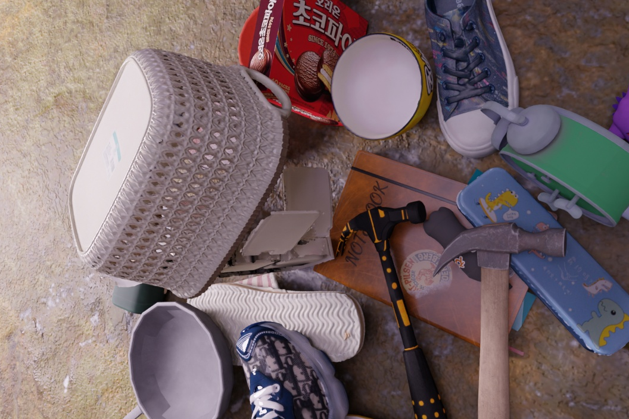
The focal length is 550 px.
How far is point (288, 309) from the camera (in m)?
0.661
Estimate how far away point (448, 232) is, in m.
0.560
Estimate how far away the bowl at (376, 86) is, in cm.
62.7
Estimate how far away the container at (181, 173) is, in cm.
55.2
